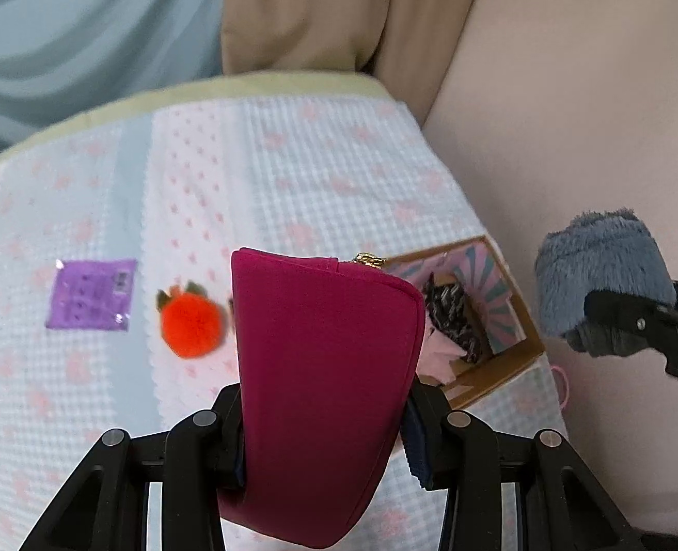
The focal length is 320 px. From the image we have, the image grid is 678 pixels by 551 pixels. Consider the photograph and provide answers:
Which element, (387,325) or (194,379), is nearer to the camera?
(387,325)

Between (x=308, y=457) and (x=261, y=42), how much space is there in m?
0.769

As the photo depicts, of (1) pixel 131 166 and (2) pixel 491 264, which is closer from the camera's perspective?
(2) pixel 491 264

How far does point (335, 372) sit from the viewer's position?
75 mm

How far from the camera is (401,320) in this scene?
0.076 m

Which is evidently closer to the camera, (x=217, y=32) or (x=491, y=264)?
(x=491, y=264)

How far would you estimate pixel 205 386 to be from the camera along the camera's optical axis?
12.30 inches

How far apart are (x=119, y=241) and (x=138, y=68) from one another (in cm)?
63.5

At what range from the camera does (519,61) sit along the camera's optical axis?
1.557 feet

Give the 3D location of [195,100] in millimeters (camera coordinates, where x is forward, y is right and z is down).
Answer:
(525, -284, -353)

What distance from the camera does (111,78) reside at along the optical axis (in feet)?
1.932

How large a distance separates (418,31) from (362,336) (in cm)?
79.8

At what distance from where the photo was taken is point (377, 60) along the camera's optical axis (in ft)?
2.194

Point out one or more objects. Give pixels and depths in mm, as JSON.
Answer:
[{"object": "bedspread", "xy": [74, 376], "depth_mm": 274}, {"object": "orange pom-pom", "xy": [191, 324], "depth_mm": 302}, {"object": "magenta pouch", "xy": [322, 376], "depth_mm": 75}]

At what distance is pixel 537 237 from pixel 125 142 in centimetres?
83.4

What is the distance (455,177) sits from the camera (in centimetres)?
77.5

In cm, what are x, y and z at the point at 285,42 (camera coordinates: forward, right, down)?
(57.3, -11.8, -52.9)

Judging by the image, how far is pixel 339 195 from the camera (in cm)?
46.7
